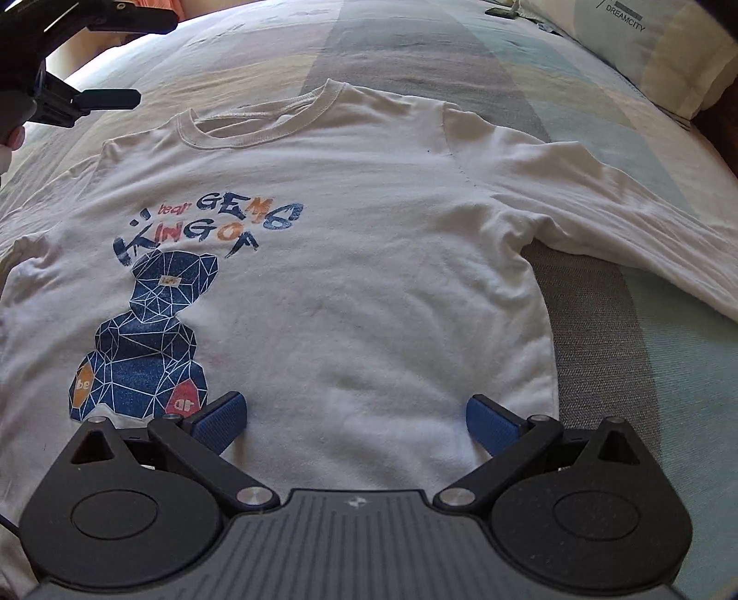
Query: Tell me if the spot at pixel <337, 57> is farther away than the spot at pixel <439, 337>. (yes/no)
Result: Yes
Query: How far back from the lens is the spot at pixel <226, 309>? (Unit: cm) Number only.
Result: 17.4
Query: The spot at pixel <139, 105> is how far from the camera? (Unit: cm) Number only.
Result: 34.4
